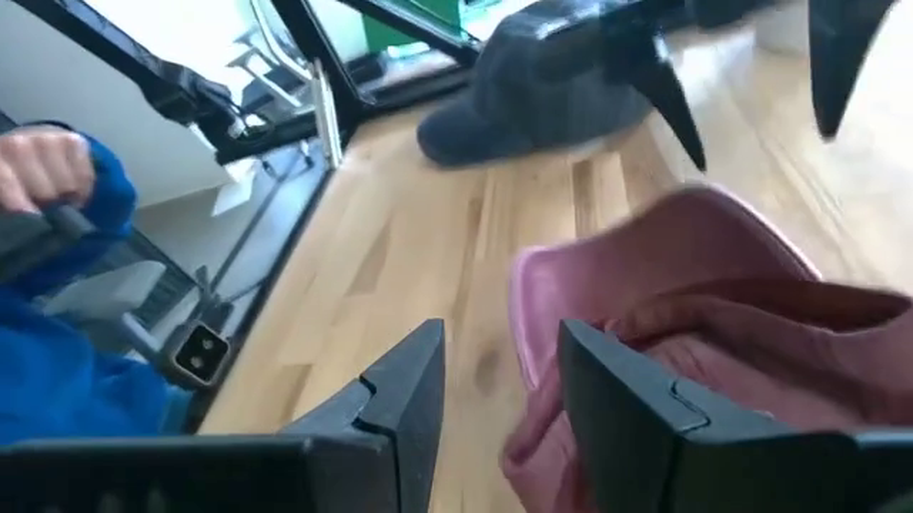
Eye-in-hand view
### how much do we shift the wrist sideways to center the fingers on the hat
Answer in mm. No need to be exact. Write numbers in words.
Right by forty-one millimetres.

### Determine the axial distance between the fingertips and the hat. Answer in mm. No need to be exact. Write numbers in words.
Three hundred sixty-two millimetres.

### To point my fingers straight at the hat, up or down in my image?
Up.

